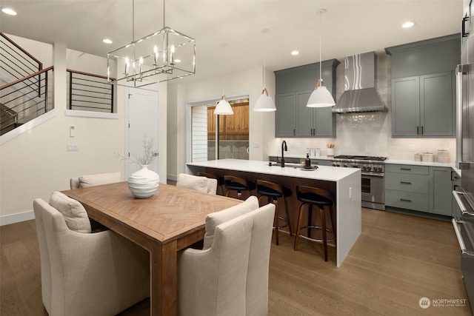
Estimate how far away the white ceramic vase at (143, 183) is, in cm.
223.2
